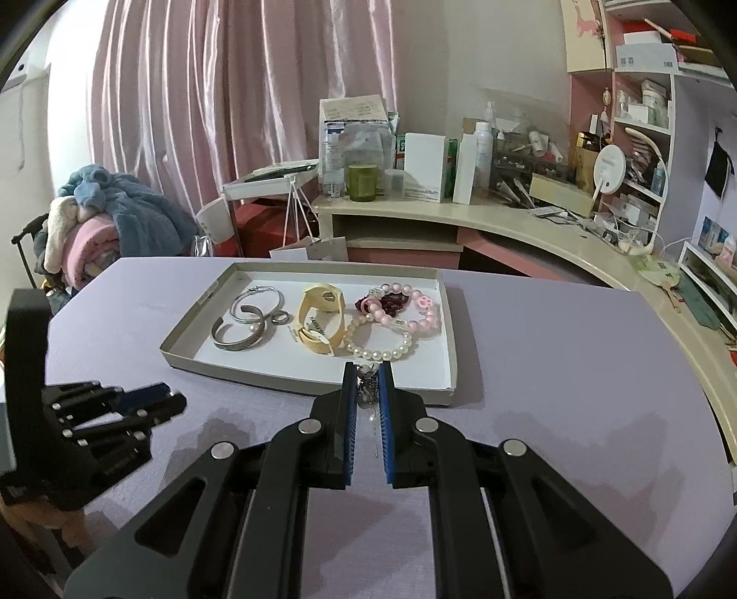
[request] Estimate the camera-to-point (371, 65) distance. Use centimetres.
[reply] 75.6 centimeters
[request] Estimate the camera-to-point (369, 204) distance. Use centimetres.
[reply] 70.4 centimeters
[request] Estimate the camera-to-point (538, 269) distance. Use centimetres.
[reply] 56.9 centimeters
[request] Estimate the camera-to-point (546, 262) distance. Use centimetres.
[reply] 57.2 centimeters
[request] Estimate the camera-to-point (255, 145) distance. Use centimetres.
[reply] 92.1 centimeters
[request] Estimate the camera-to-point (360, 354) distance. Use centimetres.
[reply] 27.0 centimeters
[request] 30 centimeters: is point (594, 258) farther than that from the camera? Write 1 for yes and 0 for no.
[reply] 1
